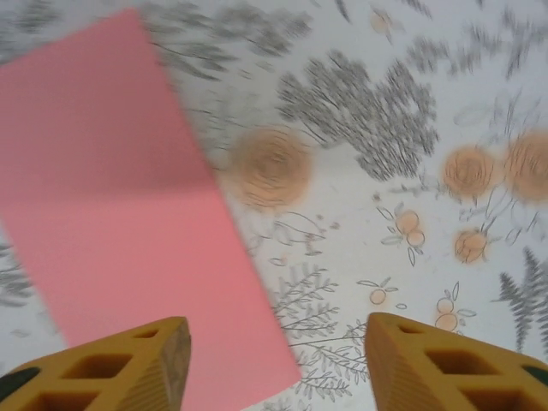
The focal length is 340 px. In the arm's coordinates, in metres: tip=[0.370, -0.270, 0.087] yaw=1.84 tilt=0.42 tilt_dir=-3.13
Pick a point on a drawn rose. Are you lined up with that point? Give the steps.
Drawn rose: at (526, 166)
Where the gripper would land: (259, 269)
Error right in the image ≈ 0.146 m
Error up in the image ≈ 0.050 m
Image right, in the arm's axes = (cos(yaw), sin(yaw)) = (cos(1.84), sin(1.84)) = (-0.266, 0.964)
Image up, in the arm's axes = (-sin(yaw), cos(yaw)) = (-0.964, -0.266)
Move = error right × image right + error up × image up = 0.146 × (-0.266, 0.964) + 0.050 × (-0.964, -0.266) = (-0.087, 0.127) m
New position = tip + move = (0.370, -0.270) + (-0.087, 0.127) = (0.283, -0.143) m
Length of the move = √((-0.087)² + 0.127²) = 0.154 m
Lined up (within 0.02 m)? 0.154 ≥ 0.02, so no
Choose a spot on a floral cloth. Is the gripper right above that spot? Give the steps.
Floral cloth: at (372, 132)
Where the gripper would land: (259, 269)
Error right in the image ≈ 0.058 m
Error up in the image ≈ 0.068 m
Image right, in the arm's axes = (cos(yaw), sin(yaw)) = (cos(1.84), sin(1.84)) = (-0.266, 0.964)
Image up, in the arm's axes = (-sin(yaw), cos(yaw)) = (-0.964, -0.266)
Move = error right × image right + error up × image up = 0.058 × (-0.266, 0.964) + 0.068 × (-0.964, -0.266) = (-0.081, 0.038) m
New position = tip + move = (0.370, -0.270) + (-0.081, 0.038) = (0.289, -0.232) m
Length of the move = √((-0.081)² + 0.038²) = 0.089 m
Lined up (within 0.02 m)? 0.089 ≥ 0.02, so no
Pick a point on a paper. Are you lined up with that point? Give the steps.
Paper: at (115, 214)
Where the gripper would land: (259, 269)
Error right in the image ≈ -0.070 m
Error up in the image ≈ 0.030 m
Image right, in the arm's axes = (cos(yaw), sin(yaw)) = (cos(1.84), sin(1.84)) = (-0.266, 0.964)
Image up, in the arm's axes = (-sin(yaw), cos(yaw)) = (-0.964, -0.266)
Move = error right × image right + error up × image up = -0.070 × (-0.266, 0.964) + 0.030 × (-0.964, -0.266) = (-0.010, -0.075) m
New position = tip + move = (0.370, -0.270) + (-0.010, -0.075) = (0.360, -0.345) m
Length of the move = √((-0.010)² + (-0.075)²) = 0.076 m
Lined up (within 0.02 m)? 0.076 ≥ 0.02, so no
